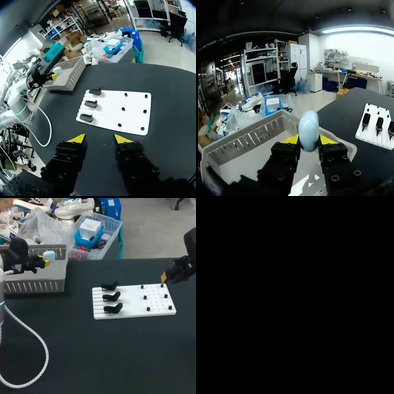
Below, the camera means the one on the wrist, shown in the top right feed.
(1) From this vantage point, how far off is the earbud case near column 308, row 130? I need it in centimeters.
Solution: 9.2cm.
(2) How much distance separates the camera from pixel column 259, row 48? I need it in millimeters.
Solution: 2386mm.
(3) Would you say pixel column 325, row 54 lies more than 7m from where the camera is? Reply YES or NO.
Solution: NO.
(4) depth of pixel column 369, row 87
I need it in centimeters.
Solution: 217.9cm.
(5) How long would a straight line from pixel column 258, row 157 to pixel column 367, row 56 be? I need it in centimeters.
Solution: 352.0cm.
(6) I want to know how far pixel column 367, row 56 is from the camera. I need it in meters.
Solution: 1.964m.
